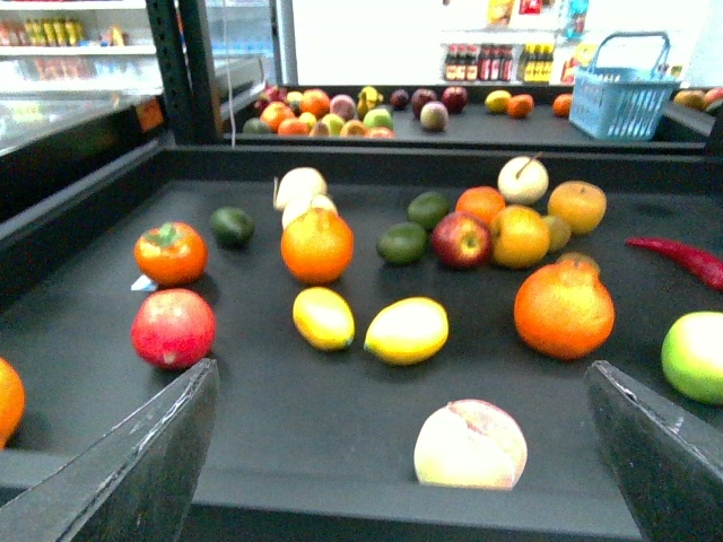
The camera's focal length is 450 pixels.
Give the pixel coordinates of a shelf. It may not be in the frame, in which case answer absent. [282, 440]
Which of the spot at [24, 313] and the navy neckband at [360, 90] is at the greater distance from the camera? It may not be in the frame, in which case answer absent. absent
